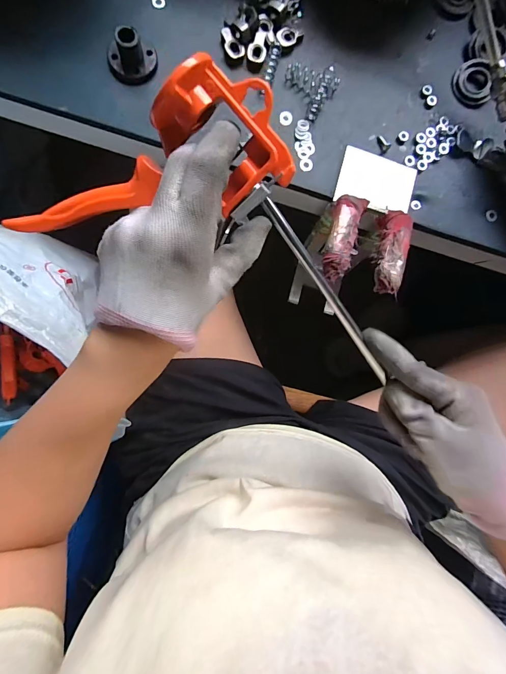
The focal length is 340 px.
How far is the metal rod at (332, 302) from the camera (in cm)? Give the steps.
Opposite edges: (264, 200), (386, 380)
Actual span ≈ 15.2 cm
Span in the image = √((386 − 264)² + (380 − 200)²) = 217 px
Distance from the camera = focal length × actual span / span in the image = 340 × 15.2 / 217 = 23.8 cm
